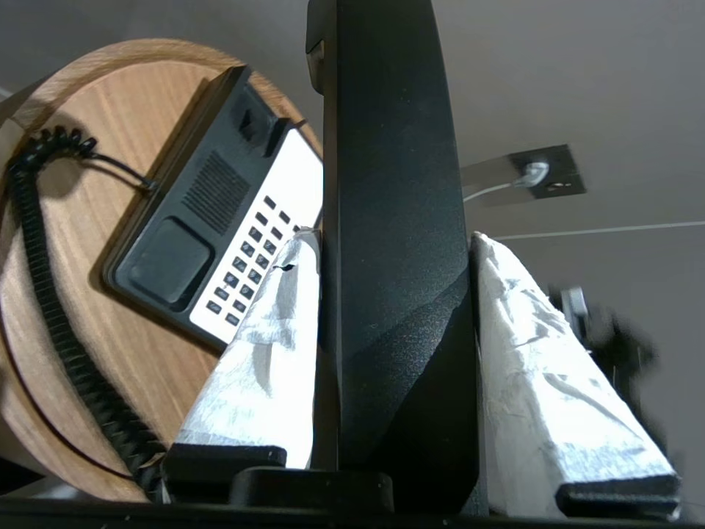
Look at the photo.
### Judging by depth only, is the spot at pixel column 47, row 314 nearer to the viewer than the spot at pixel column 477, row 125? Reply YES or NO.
YES

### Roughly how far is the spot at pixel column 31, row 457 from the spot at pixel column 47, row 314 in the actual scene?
Close to 0.090 metres.

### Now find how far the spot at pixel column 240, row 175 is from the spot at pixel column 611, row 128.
Roughly 0.543 metres.

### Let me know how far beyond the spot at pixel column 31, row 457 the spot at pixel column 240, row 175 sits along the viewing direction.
By about 0.112 metres.

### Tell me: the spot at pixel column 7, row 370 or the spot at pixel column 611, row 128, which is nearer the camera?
Pretty sure it's the spot at pixel column 7, row 370.

